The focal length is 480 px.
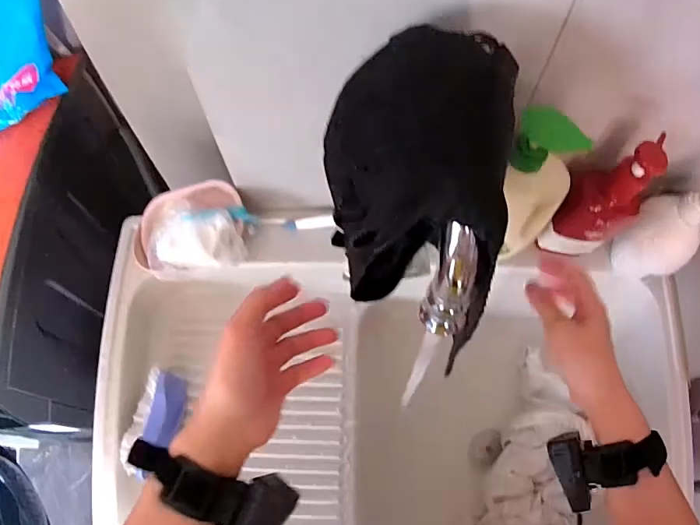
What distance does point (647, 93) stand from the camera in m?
0.369

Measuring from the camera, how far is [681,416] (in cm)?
50.4

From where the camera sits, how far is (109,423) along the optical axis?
527 mm

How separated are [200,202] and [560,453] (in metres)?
0.485

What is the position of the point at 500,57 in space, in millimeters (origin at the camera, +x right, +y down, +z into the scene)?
(84, -124, 256)

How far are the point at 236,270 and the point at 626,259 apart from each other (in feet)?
1.620

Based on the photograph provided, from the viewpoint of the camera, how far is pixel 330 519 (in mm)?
523

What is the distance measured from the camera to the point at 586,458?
34.3cm

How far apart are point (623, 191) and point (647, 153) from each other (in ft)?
0.218

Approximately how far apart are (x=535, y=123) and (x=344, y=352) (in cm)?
39.2

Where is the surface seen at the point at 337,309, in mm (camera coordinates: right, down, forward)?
(-17, 62, 642)

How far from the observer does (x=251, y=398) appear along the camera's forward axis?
309 mm

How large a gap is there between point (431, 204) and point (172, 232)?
1.381 feet

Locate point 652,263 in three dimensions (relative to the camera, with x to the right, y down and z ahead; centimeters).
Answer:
(36.6, -1.0, 50.2)

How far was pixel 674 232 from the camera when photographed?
456 mm

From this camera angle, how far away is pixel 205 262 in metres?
0.552

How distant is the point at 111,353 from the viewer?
1.860 feet

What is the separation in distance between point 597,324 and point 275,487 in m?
0.278
